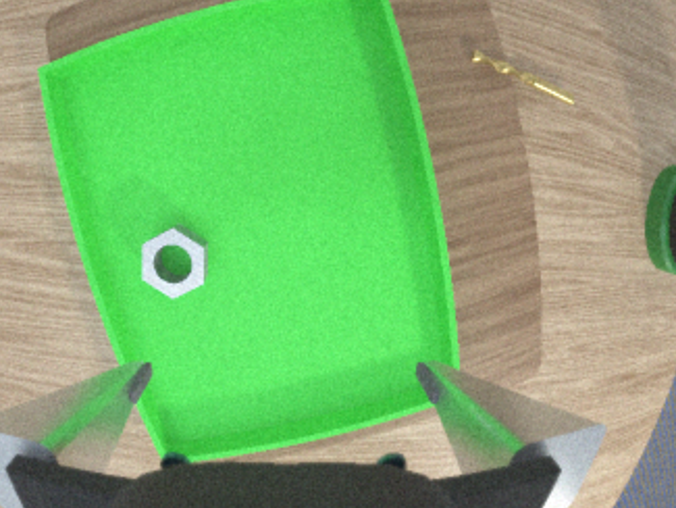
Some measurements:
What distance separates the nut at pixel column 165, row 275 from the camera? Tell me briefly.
Depth: 19.9 cm.
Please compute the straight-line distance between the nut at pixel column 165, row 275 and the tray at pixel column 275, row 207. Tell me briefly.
Around 6.9 cm, point to point.
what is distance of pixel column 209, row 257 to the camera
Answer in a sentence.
That's 21.1 cm.
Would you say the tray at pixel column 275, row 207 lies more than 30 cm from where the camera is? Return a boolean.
false
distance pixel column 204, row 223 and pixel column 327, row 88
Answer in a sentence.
I'd say 9.7 cm.
